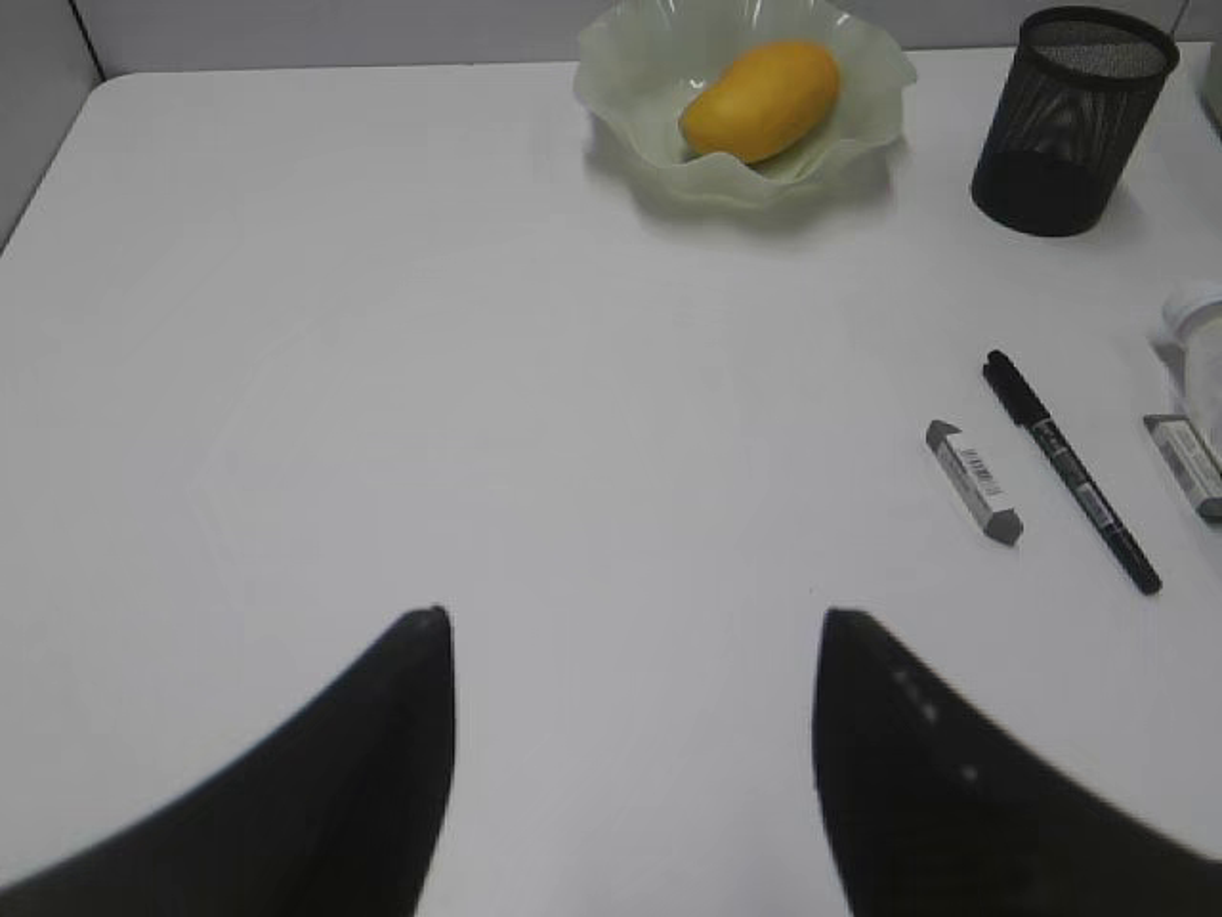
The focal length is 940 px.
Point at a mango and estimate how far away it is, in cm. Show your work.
Pixel: (778, 90)
Edges: (733, 64), (794, 142)
Size in pixels = sqrt((794 - 733)^2 + (142 - 64)^2) = 99 px
Physical size: about 6.1 cm
Depth = focal length * physical size / size in pixels = 940 * 6.1 / 99 = 57.9 cm
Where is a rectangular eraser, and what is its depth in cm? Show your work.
Pixel: (982, 495)
Edges: (933, 420), (1013, 541)
Size in pixels = sqrt((1013 - 933)^2 + (541 - 420)^2) = 145 px
Physical size: about 6.5 cm
Depth = focal length * physical size / size in pixels = 940 * 6.5 / 145 = 42.1 cm
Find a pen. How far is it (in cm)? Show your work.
Pixel: (1020, 402)
Edges: (987, 357), (1158, 589)
Size in pixels = sqrt((1158 - 987)^2 + (589 - 357)^2) = 288 px
Physical size: about 13.6 cm
Depth = focal length * physical size / size in pixels = 940 * 13.6 / 288 = 44.4 cm
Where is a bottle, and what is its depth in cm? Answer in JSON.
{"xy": [1194, 306], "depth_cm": 45.8}
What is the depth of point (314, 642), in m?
0.38
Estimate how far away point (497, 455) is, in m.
0.44
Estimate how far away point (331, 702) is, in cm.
9.3
